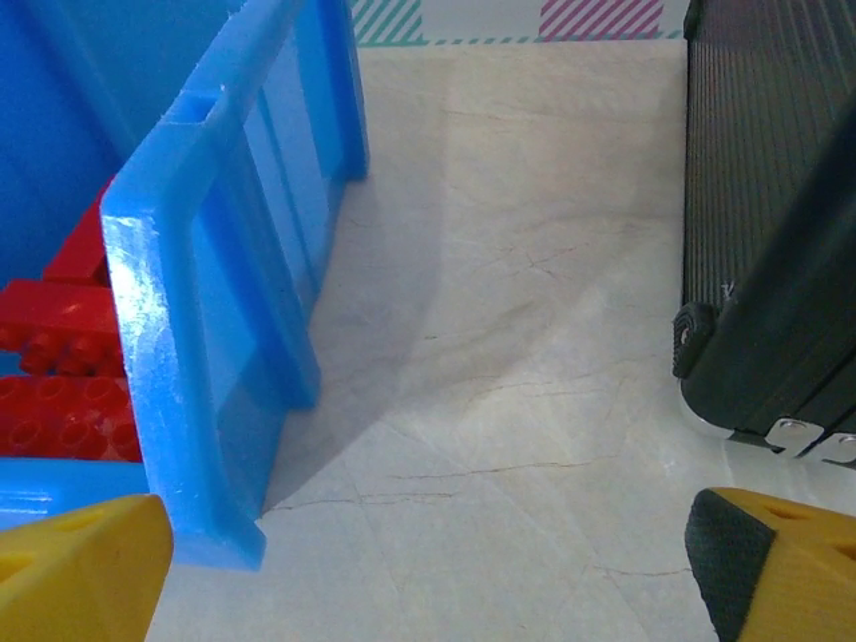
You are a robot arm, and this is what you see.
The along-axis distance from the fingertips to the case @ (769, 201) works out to 62 mm.
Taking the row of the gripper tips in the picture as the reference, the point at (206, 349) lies above it.
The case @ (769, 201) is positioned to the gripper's right.
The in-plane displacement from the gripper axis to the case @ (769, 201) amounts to 85 mm right and 42 mm up.
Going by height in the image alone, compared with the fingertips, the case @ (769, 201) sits higher.
